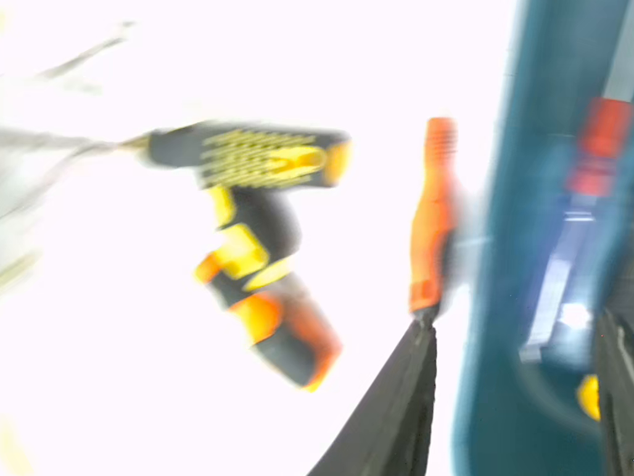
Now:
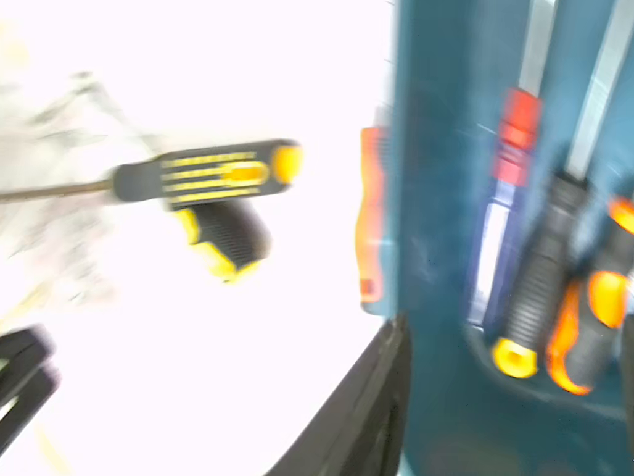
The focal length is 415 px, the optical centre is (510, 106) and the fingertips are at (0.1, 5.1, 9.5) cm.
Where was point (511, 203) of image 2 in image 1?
[590, 217]
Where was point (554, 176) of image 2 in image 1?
out of view
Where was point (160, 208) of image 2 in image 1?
[193, 180]
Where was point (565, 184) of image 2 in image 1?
out of view
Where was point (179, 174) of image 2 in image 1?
[224, 146]
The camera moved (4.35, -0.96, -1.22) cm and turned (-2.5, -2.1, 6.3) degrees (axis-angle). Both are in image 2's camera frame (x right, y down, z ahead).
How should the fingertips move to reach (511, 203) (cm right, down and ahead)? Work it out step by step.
Same point in image 1: (590, 217)
Lens distortion: small
With the camera's turn undone = (590, 217) rotated by (2.5, 2.1, -6.3) degrees = (616, 188)
Parallax in x = 616 - 511 = 105 px
Pixels from centre = 616 - 510 = 106 px
Depth = (focal length · move right - pixels from centre · move ahead) / parallax = (415 · 4.35 - 106 · (-1.22)) / 105 = (1805.25 - (-129.32)) / 105 = 1934.57 / 105 = 18.4 cm
Right of the camera ≈ 0.0 cm
Down from the camera ≈ 4.0 cm
Offset = (right, down, depth) - fingertips = (0.0, 4.0, 18.4) - (0.1, 5.1, 9.5) = (-0.1, -1.1, 8.9) cm
Between the fingers? no
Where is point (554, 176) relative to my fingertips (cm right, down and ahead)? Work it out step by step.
Same point in image 1: out of view, so can't triangulate
Estimated depth ≈ 18.7 cm
Right of the camera ≈ 1.9 cm
Down from the camera ≈ 2.9 cm
Offset = (right, down, depth) - fingertips = (1.9, 2.9, 18.7) - (0.1, 5.1, 9.5) = (1.8, -2.2, 9.2) cm
Between the fingers? no
